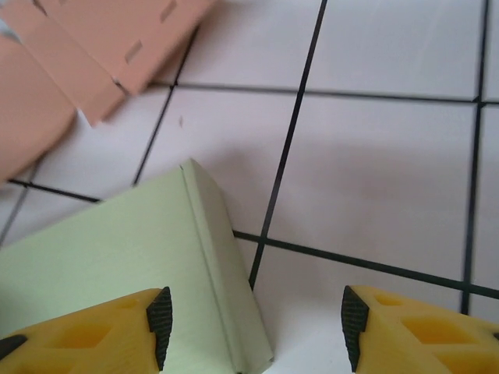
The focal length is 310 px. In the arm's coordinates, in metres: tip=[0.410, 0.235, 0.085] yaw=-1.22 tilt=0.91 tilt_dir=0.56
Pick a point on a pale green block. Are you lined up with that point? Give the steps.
Pale green block: pixel (161, 234)
Where the gripper would land, going straight down: (294, 312)
Error right in the image ≈ -0.054 m
Error up in the image ≈ 0.036 m
Image right, in the arm's axes = (cos(yaw), sin(yaw)) = (cos(-1.22), sin(-1.22)) = (0.344, -0.939)
Image up, in the arm's axes = (-sin(yaw), cos(yaw)) = (0.939, 0.344)
Move = error right × image right + error up × image up = -0.054 × (0.344, -0.939) + 0.036 × (0.939, 0.344) = (0.015, 0.063) m
Goal = tip + move = (0.410, 0.235) + (0.015, 0.063) = (0.425, 0.298) m
Distance to move = √(0.015² + 0.063²) = 0.065 m
Lined up (within 0.02 m)? 0.065 ≥ 0.02, so no
